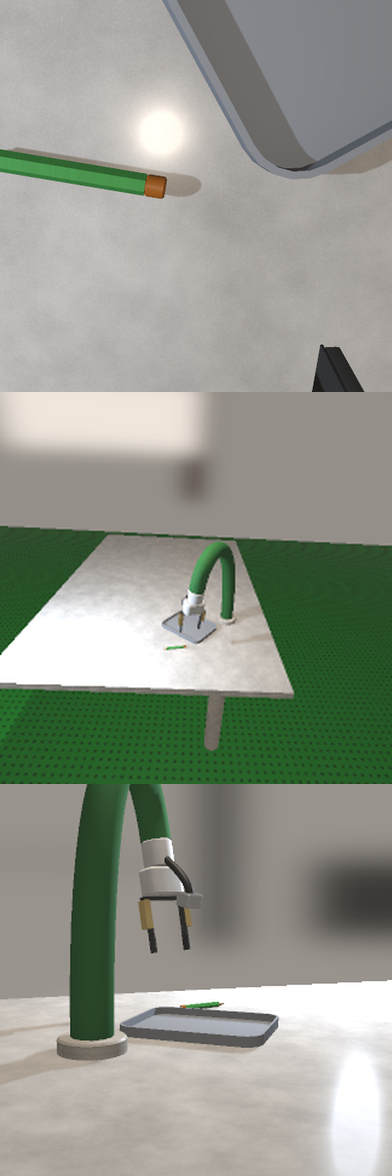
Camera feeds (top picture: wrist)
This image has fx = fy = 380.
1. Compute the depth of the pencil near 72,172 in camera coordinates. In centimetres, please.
17.0 centimetres or so.
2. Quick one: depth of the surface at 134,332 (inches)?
It's about 7.7 inches away.
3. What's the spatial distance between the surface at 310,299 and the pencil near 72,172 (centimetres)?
approx 13.2 centimetres
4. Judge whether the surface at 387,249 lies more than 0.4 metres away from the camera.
no
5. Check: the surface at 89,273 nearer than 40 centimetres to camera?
yes
